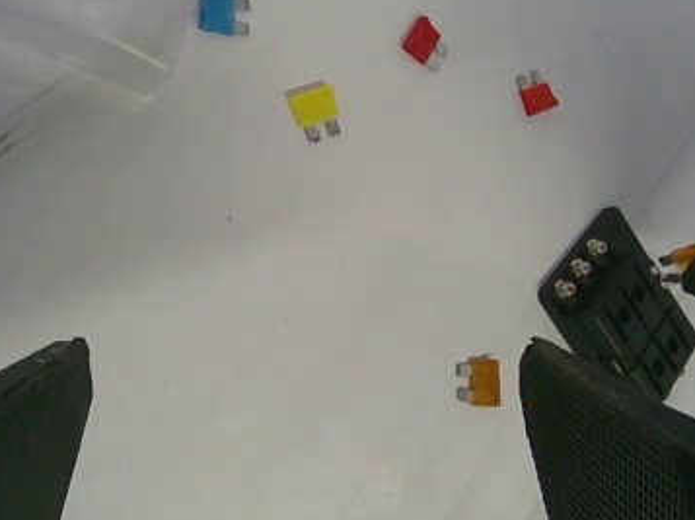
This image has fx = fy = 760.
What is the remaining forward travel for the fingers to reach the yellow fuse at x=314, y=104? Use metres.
0.148 m
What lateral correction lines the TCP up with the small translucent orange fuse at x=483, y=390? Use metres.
Right by 0.079 m
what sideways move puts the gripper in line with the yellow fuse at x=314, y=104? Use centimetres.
Right by 1.0 cm
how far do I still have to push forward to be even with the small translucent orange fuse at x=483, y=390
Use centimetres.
7.4 cm
